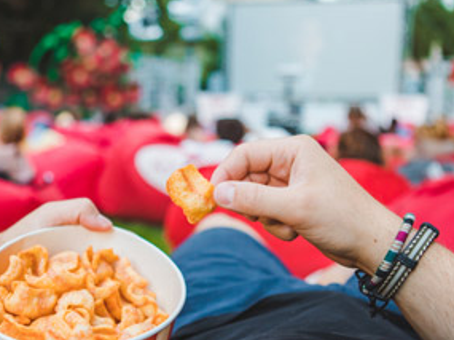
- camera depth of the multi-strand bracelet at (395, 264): 47.9 centimetres
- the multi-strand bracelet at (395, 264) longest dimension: 7.7 centimetres
